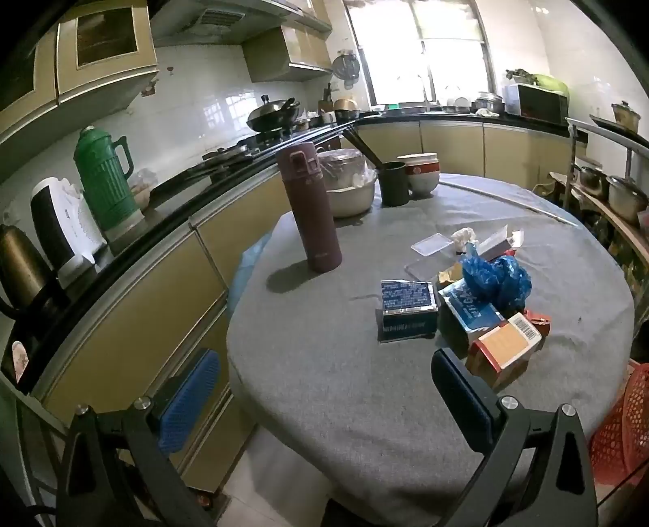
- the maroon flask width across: 5.9 centimeters
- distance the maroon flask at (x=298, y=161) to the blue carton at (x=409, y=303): 24.2 centimeters
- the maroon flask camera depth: 32.6 centimeters
